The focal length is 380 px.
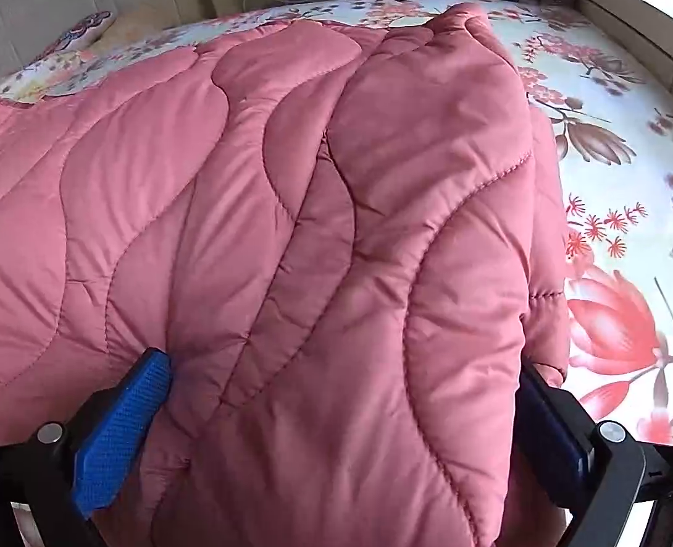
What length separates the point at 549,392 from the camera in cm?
8.3

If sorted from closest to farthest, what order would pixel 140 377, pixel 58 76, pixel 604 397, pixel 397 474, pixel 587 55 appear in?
pixel 397 474
pixel 140 377
pixel 604 397
pixel 587 55
pixel 58 76

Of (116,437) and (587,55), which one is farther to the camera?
(587,55)

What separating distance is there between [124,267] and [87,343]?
3.0 cm

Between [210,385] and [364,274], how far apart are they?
48 mm

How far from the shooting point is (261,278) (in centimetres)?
9.9

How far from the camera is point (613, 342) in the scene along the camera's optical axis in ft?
0.401

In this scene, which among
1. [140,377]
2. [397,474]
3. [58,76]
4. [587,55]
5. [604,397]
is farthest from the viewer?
[58,76]

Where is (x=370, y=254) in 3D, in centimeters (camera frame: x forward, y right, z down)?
(9.1, 0.8, -0.4)

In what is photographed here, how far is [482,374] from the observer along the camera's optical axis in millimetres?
75

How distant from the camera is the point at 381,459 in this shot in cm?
6.7

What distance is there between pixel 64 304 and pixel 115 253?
0.028 meters

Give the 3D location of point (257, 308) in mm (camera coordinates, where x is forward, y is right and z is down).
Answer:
(97, -20, 9)

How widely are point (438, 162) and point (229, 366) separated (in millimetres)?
75

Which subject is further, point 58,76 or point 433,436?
point 58,76

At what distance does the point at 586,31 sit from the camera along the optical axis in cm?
29.7

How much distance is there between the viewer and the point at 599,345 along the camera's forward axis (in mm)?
123

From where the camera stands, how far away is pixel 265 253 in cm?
10.2

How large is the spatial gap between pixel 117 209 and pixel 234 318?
2.44 inches

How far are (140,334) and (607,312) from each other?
174 millimetres

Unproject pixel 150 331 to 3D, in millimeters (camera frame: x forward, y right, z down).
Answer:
(107, -57, 18)

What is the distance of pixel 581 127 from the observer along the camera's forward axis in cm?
19.7

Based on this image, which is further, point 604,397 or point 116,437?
point 604,397
